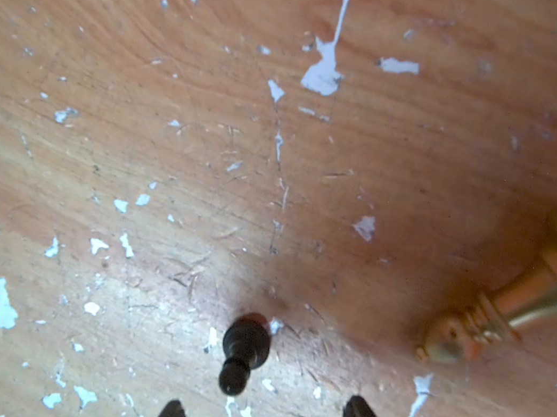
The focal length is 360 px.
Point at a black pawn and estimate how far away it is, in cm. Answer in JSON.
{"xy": [247, 336], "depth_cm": 11.5}
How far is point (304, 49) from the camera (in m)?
0.103
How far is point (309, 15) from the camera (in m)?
0.101
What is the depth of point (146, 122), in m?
0.116
